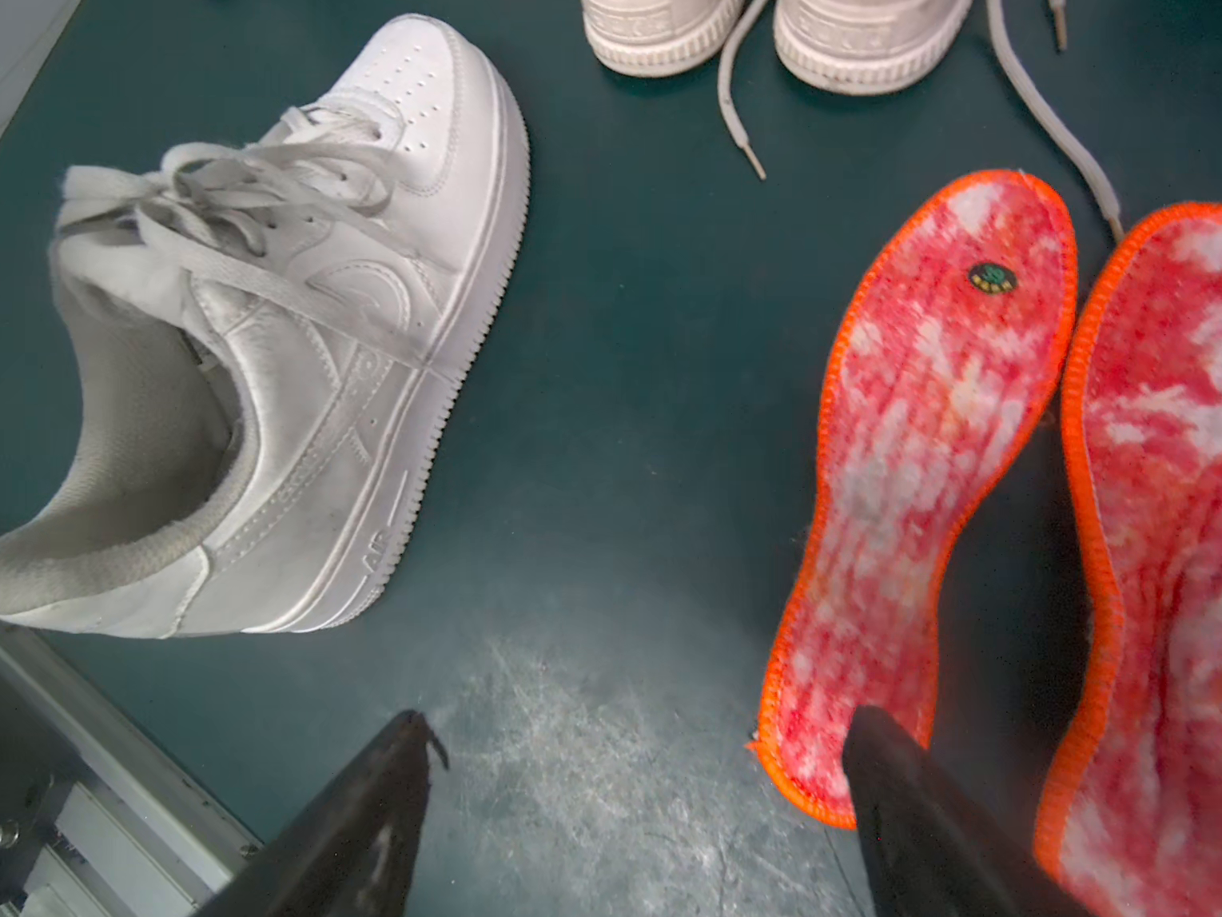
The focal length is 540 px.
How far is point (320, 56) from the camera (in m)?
0.351
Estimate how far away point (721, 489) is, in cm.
22.8
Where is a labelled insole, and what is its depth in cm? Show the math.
Location: (957, 326)
Edges: (789, 798), (1013, 172)
Size in the image = sqrt((1013 - 789)**2 + (798 - 172)**2) = 665 px
Physical size ~ 24.4 cm
Depth = focal length * physical size / size in the image = 540 * 24.4 / 665 = 19.8 cm
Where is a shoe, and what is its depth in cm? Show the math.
Location: (317, 253)
Edges: (177, 634), (324, 95)
Size in the image = sqrt((324 - 177)**2 + (634 - 95)**2) = 559 px
Physical size ~ 21.1 cm
Depth = focal length * physical size / size in the image = 540 * 21.1 / 559 = 20.4 cm
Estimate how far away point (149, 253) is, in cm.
16.9
